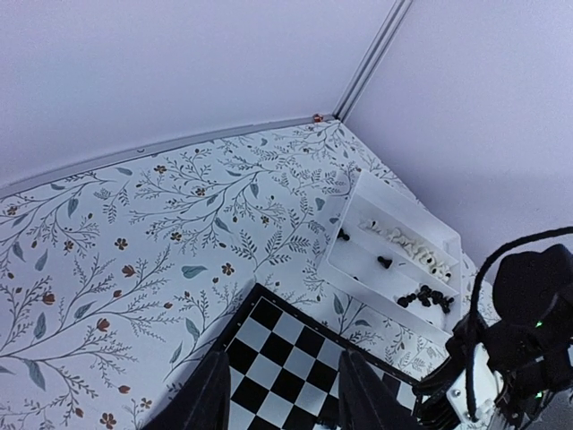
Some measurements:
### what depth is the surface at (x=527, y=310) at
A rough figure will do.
approximately 16 cm

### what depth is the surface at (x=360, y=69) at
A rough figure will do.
approximately 71 cm

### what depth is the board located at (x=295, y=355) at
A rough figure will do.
approximately 33 cm

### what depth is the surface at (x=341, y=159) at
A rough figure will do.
approximately 65 cm

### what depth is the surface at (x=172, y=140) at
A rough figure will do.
approximately 51 cm

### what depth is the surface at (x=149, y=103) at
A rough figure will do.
approximately 43 cm

